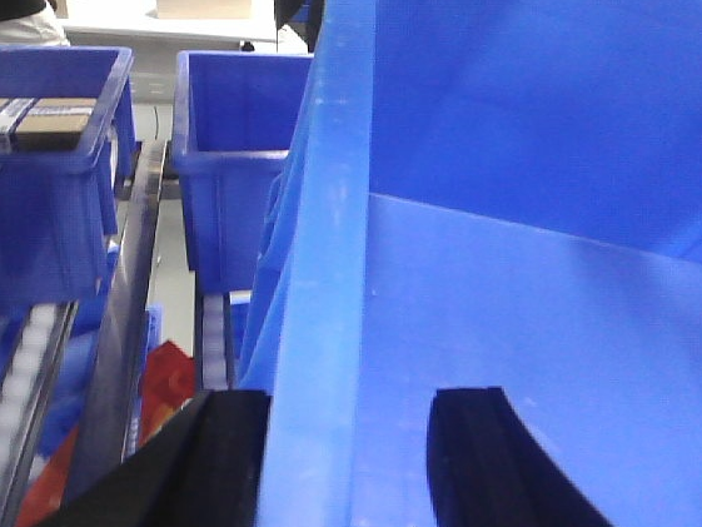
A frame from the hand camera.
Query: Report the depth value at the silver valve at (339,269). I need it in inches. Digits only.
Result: not visible
